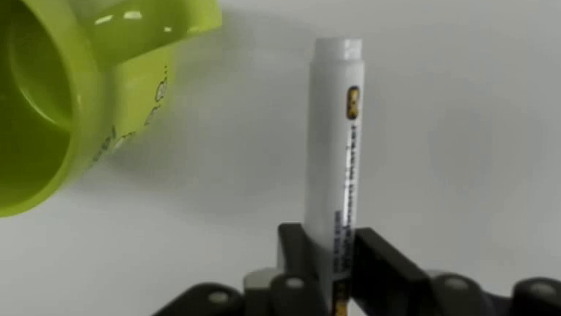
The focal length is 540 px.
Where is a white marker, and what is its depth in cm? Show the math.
Position in the image: (336, 75)
Edges: (306, 179), (357, 181)
Apparent size = √((357 - 306)² + (181 - 179)²) = 51 px
True size ≈ 1.5 cm
Distance from the camera = focal length × true size / apparent size = 540 × 1.5 / 51 = 15.9 cm
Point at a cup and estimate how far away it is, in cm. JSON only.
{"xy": [4, 49], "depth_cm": 24.5}
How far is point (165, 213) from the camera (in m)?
0.28
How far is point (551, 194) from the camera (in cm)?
23.6
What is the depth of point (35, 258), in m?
0.31
